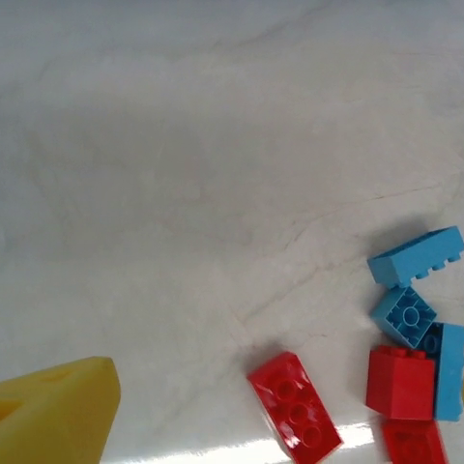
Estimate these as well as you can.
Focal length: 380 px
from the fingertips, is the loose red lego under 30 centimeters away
Yes

